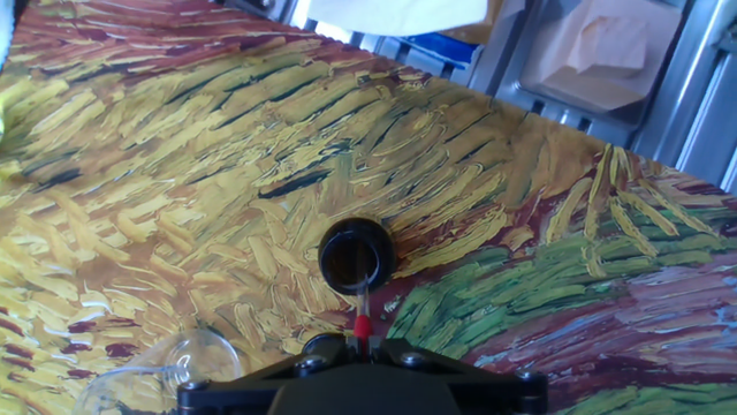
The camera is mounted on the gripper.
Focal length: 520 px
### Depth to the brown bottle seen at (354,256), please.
33.6cm

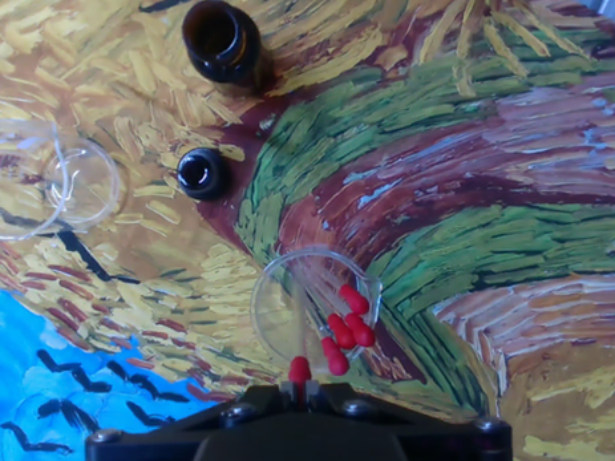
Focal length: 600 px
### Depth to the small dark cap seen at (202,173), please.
49.5cm

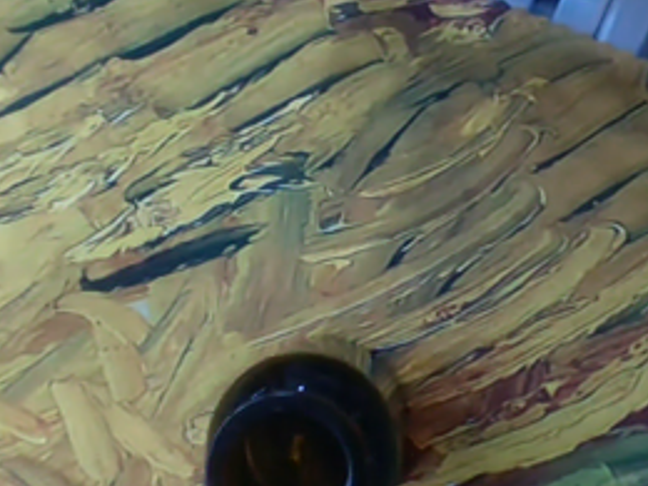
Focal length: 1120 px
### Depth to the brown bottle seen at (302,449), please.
28.9cm

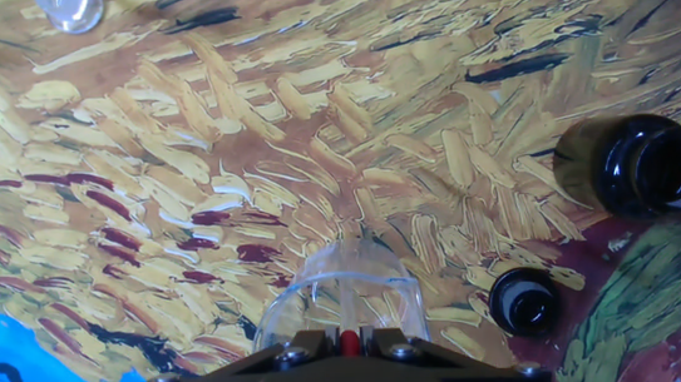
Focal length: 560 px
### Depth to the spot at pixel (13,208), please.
38.7cm

